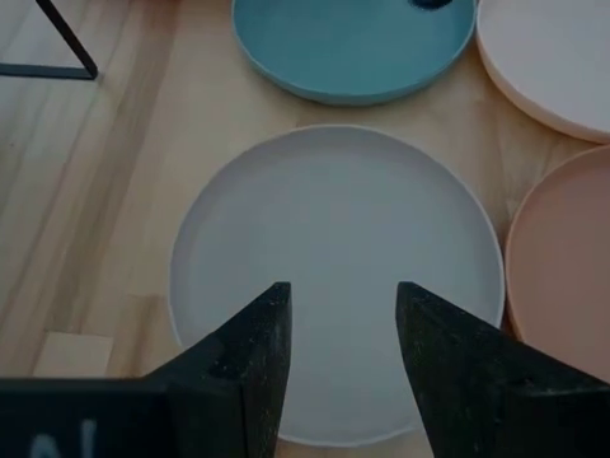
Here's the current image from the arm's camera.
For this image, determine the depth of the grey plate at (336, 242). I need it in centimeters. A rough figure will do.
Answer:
Looks like 25 cm.
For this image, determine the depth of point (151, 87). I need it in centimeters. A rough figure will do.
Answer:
Looks like 32 cm.
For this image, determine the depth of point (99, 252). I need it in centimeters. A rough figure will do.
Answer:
Looks like 26 cm.
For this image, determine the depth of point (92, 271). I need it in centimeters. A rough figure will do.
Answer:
Looks like 25 cm.
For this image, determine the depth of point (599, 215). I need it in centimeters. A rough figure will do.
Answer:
Looks like 25 cm.
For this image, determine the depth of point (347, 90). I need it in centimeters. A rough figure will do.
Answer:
Looks like 30 cm.
